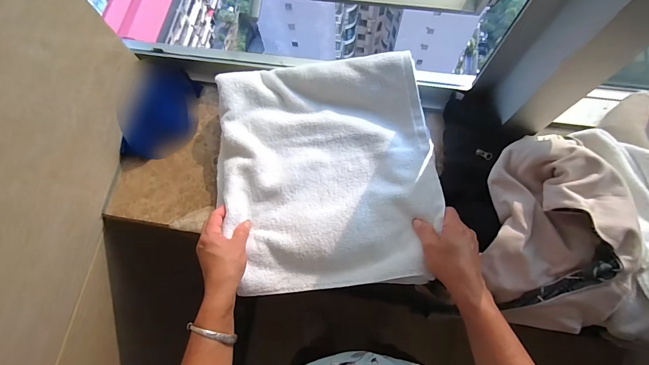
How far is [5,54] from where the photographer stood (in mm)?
452

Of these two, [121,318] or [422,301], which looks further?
[121,318]

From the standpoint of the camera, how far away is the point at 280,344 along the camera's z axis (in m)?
1.559

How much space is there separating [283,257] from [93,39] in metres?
0.512

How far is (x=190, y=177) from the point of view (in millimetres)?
644

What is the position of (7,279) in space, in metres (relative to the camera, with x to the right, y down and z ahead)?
(-0.474, 0.144, 0.479)

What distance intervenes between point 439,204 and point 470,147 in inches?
5.87

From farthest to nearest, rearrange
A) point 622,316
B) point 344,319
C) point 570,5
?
point 344,319 → point 622,316 → point 570,5

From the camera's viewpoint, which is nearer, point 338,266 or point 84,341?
point 338,266

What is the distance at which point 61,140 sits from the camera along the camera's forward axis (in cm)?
54.6

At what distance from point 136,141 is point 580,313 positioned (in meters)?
0.857

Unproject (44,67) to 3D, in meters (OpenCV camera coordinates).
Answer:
(-0.438, -0.179, 0.501)

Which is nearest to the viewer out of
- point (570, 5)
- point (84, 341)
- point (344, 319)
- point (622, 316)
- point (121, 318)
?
point (570, 5)

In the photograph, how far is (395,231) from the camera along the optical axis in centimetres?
49.8

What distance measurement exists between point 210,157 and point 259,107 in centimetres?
14.7

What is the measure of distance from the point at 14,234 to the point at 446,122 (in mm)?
740

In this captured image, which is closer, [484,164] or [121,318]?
[484,164]

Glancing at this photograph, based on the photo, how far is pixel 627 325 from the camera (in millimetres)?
505

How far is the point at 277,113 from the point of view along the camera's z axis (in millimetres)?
610

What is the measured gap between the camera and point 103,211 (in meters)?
0.660

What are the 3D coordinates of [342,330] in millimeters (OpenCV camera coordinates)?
(82, 659, 1430)

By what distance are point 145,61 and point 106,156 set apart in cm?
21.3

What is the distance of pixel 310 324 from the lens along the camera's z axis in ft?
5.008
